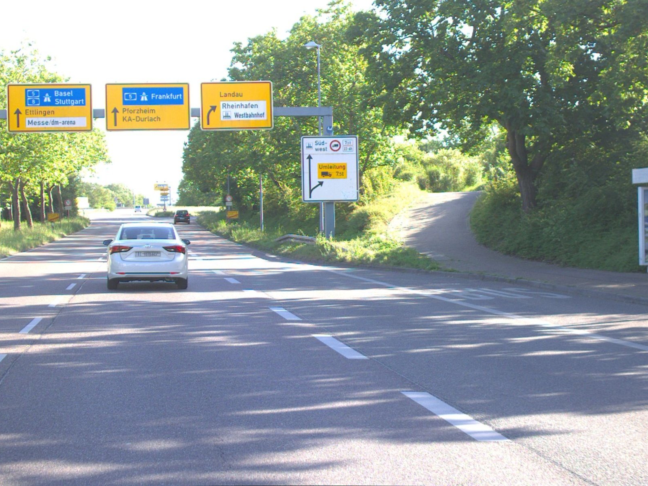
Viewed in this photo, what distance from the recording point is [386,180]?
67018 mm

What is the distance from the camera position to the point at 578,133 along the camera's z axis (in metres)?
41.0

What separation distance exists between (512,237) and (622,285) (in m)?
16.9

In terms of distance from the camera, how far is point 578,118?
123 ft

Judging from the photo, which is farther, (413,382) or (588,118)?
(588,118)

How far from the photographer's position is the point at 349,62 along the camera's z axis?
2479 inches

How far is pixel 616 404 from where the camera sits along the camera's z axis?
37.3 feet

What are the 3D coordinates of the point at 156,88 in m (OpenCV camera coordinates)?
(-6.89, -6.34, 57.06)

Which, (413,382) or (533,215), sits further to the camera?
(533,215)

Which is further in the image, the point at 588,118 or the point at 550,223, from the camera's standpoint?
the point at 550,223

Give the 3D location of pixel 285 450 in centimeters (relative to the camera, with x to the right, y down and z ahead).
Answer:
(-25, 134, 901)

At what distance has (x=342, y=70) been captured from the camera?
208 ft

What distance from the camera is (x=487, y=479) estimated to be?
8.05m

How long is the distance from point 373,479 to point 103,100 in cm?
5018

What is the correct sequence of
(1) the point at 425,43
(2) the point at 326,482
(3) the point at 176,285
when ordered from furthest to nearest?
(1) the point at 425,43 → (3) the point at 176,285 → (2) the point at 326,482

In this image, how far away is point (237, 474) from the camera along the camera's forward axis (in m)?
8.12

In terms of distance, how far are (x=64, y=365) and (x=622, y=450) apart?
6.59 m

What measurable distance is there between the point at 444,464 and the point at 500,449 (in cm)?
71

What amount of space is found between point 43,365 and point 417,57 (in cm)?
2652

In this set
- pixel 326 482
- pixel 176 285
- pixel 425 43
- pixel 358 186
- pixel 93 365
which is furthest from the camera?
pixel 358 186

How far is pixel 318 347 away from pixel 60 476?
27.4 feet

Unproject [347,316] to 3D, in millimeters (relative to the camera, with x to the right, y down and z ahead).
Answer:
(366, 1129, 21413)

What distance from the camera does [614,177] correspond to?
130 feet
